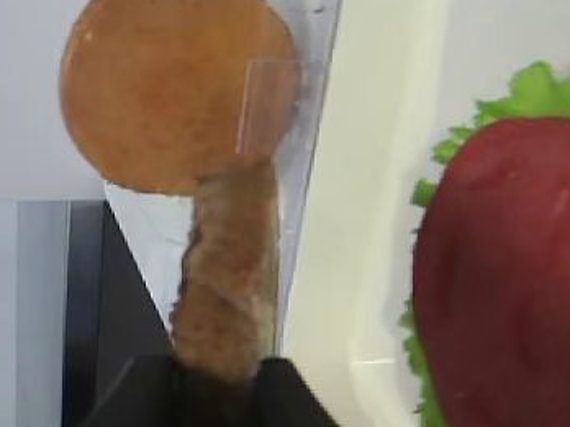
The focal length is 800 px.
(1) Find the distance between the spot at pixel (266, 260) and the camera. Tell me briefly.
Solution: The spot at pixel (266, 260) has a depth from the camera of 119 millimeters.
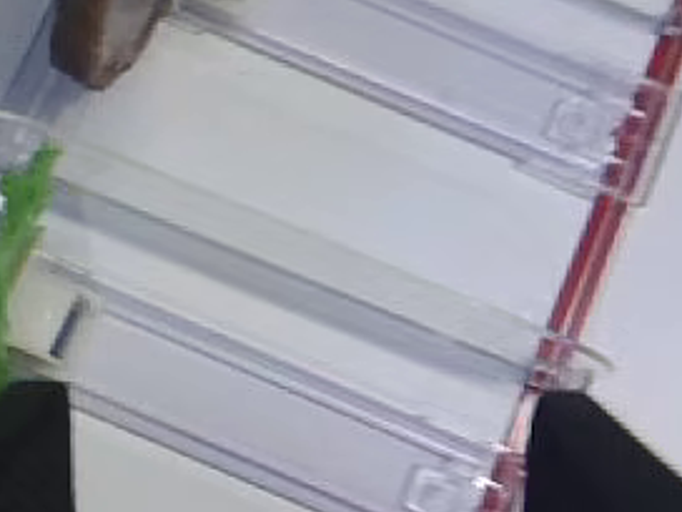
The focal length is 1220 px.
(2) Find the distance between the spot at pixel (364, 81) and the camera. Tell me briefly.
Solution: The spot at pixel (364, 81) has a depth from the camera of 369 millimeters.
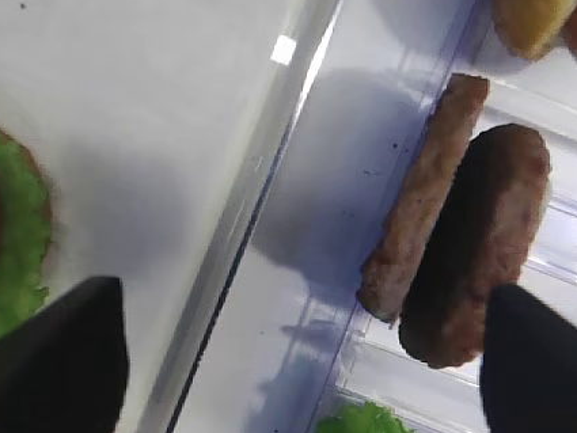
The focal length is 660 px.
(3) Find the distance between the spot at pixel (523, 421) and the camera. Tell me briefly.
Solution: The spot at pixel (523, 421) has a depth from the camera of 104 millimeters.
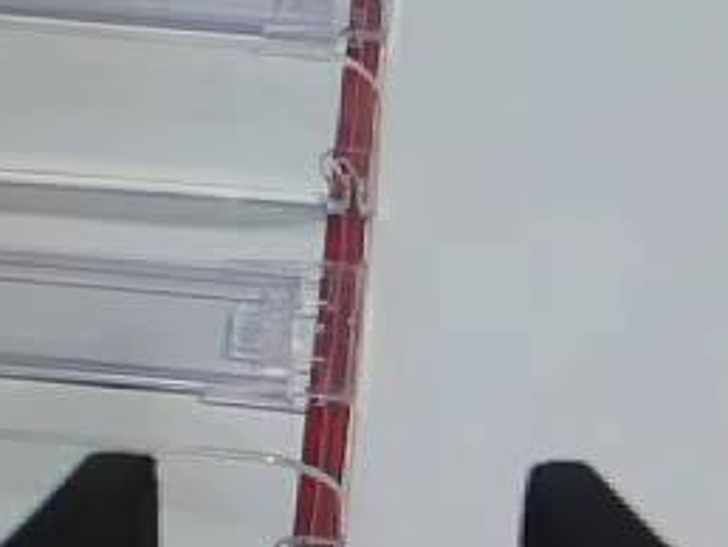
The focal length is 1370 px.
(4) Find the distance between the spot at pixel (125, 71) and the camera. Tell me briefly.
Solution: The spot at pixel (125, 71) has a depth from the camera of 387 millimeters.
